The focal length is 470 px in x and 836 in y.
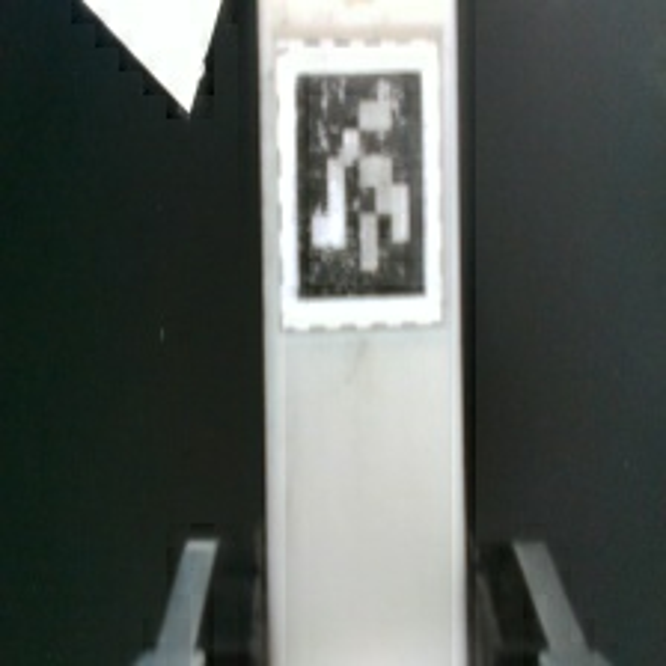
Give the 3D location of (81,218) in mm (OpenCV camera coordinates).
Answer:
(-132, -32, 243)

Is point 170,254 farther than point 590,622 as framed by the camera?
Yes

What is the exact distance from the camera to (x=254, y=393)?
185mm

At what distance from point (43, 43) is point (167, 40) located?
0.345 ft

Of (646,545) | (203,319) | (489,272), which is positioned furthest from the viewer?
(203,319)

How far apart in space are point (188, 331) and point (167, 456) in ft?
0.103

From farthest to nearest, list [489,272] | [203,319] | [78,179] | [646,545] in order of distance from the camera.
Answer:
1. [78,179]
2. [203,319]
3. [489,272]
4. [646,545]

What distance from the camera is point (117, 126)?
0.777ft

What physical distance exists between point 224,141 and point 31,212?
0.449 ft

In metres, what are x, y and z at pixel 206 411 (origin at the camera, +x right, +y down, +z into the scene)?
(-0.054, 0.020, 0.195)

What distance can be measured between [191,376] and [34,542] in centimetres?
10.9

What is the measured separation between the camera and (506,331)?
0.473ft

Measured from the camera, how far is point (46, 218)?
10.13 inches

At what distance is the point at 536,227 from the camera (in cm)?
14.3

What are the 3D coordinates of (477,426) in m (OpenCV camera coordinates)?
(0.043, 0.017, 0.145)

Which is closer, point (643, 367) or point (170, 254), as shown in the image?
point (643, 367)

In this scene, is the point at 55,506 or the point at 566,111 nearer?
the point at 566,111

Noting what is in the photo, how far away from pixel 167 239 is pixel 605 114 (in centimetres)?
17.3

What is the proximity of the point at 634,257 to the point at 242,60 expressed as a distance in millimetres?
153

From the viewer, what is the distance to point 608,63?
0.454ft

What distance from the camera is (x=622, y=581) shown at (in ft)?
0.411

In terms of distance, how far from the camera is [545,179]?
14.3 cm

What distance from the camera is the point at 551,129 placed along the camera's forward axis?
14.4 centimetres
